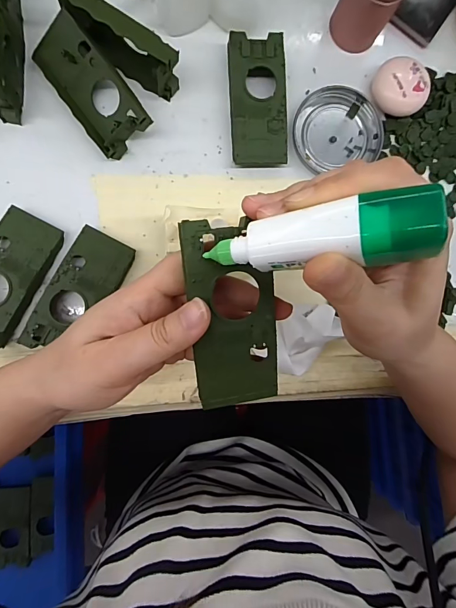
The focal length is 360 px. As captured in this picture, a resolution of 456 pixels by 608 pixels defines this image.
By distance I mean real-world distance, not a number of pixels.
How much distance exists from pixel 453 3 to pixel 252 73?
0.669 feet

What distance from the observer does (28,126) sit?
0.298 meters

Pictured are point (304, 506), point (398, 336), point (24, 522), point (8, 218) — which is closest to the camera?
point (398, 336)

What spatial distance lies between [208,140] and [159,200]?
0.068 m

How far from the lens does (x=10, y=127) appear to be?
296mm

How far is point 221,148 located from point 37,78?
0.534ft

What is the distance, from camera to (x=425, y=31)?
12.76 inches

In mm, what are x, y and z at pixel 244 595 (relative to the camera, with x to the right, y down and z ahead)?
(10, 187, 230)

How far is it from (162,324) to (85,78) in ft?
0.774

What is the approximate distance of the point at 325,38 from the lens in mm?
326

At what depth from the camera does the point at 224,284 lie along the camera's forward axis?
0.216 metres

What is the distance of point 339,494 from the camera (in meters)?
0.477

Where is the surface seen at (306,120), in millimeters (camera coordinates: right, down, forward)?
(69, -162, 318)

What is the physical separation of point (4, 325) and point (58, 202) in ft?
0.354

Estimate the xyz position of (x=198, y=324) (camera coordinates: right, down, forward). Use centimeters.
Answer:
(-1.4, 1.0, 17.5)

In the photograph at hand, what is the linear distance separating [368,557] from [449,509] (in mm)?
102

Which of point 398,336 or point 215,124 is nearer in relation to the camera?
point 398,336

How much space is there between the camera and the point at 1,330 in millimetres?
274

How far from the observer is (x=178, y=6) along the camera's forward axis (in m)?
0.280

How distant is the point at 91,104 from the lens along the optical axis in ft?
0.965

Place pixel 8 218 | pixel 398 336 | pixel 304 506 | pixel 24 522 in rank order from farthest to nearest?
pixel 24 522
pixel 304 506
pixel 8 218
pixel 398 336

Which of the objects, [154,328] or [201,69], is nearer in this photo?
[154,328]

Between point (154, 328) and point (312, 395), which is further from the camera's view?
point (312, 395)
